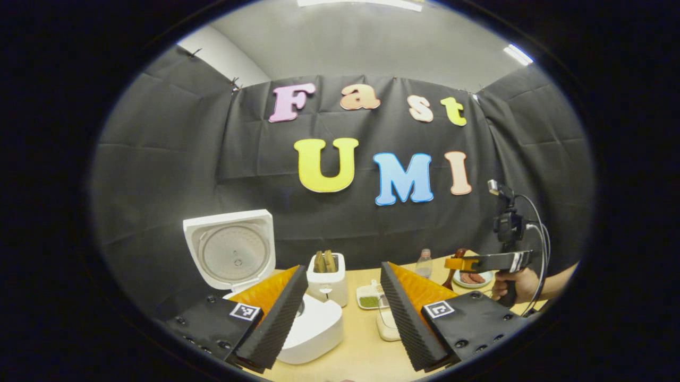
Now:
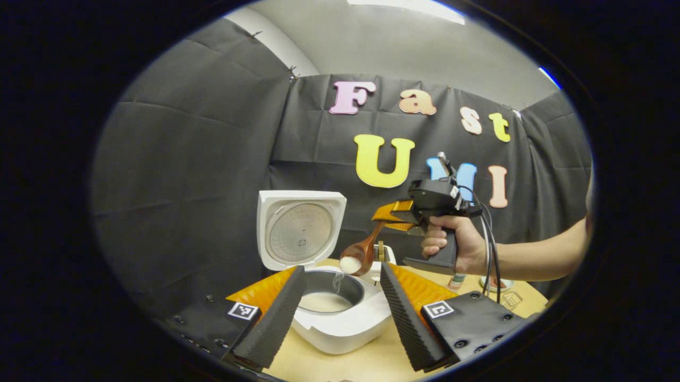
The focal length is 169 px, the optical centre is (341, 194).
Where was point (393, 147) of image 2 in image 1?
[335, 148]
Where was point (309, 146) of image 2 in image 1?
[251, 160]
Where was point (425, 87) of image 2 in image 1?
[369, 81]
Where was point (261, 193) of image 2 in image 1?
[184, 222]
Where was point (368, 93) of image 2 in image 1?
[308, 95]
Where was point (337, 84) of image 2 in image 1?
[276, 90]
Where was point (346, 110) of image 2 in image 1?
[285, 117]
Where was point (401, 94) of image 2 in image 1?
[343, 91]
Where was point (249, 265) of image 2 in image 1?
hidden
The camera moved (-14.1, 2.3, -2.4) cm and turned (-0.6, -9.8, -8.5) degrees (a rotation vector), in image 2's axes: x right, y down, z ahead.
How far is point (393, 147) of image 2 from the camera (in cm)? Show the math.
In image 1: (335, 148)
Lens distortion: too large to triangulate
Depth by eye ≈ 93.8 cm
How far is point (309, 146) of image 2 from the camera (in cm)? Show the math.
In image 1: (251, 160)
Lens distortion: too large to triangulate
Depth by eye ≈ 99.3 cm
